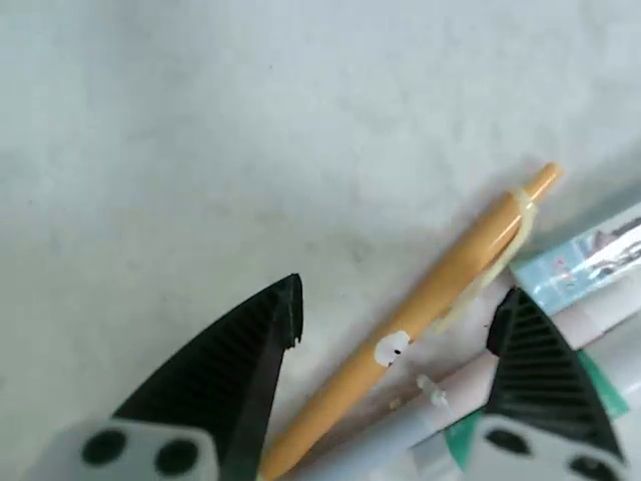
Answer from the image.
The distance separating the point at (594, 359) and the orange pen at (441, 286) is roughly 51 millimetres.
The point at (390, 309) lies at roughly 159 millimetres from the camera.
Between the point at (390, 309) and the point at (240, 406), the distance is 80 millimetres.
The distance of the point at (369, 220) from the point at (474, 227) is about 35 millimetres.
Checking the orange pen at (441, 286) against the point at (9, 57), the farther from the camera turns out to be the point at (9, 57).
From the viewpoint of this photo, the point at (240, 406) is 89 millimetres away.
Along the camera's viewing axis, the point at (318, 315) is 166 millimetres out.
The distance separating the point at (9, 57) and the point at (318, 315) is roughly 175 millimetres.
